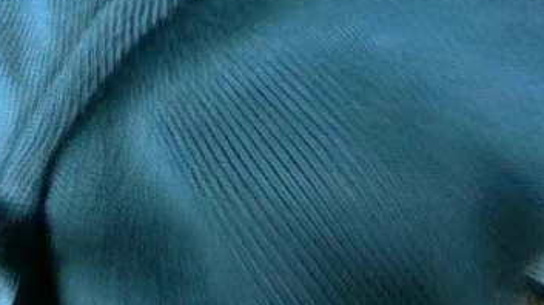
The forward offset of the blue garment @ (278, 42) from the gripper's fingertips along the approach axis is 14 mm.
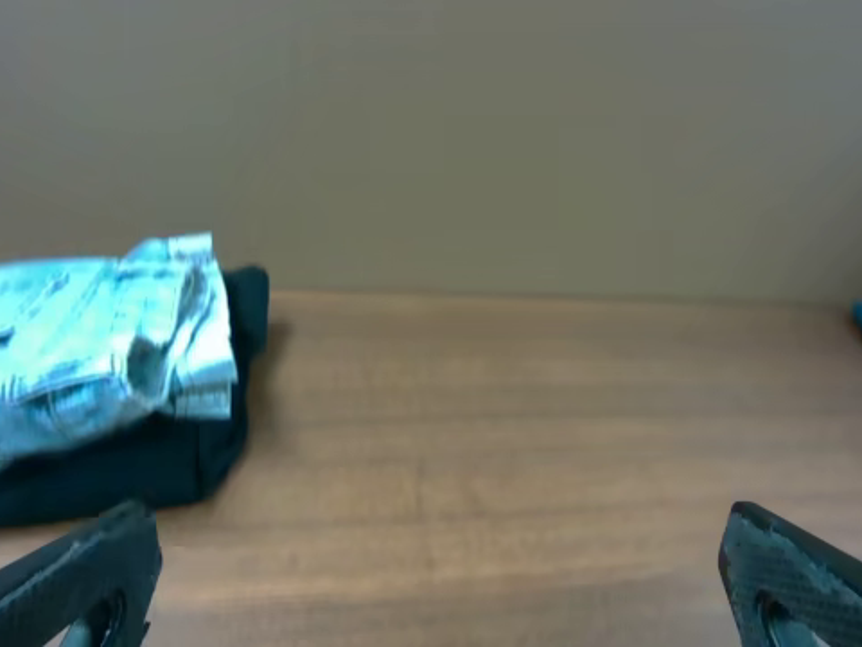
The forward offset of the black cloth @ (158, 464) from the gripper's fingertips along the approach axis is 188 mm.
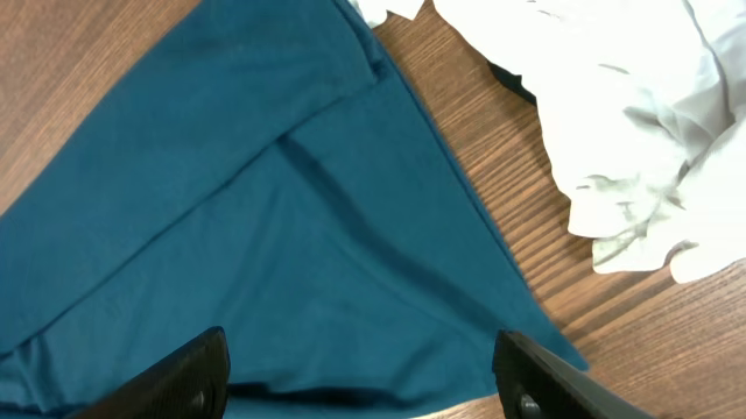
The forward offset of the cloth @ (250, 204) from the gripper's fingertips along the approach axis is 202 mm.
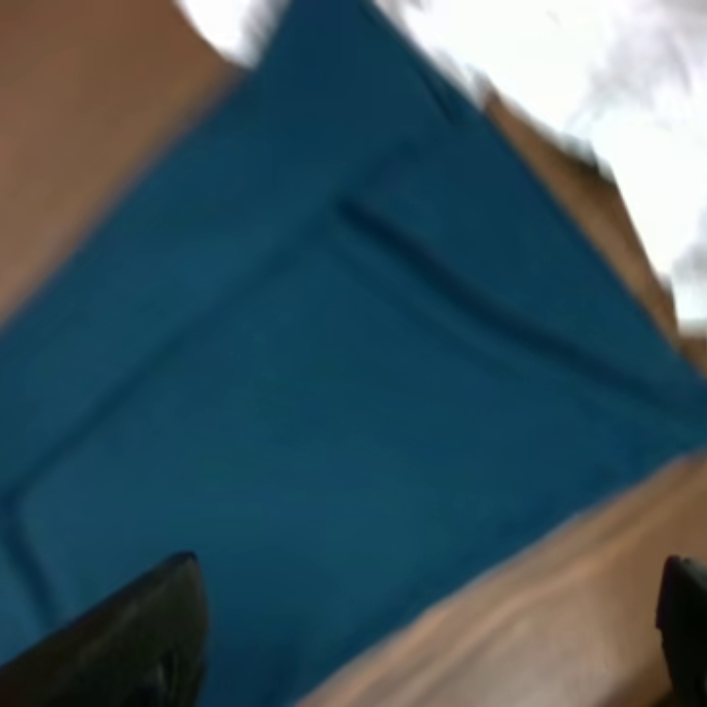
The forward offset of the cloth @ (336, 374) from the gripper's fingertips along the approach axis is 289 mm.
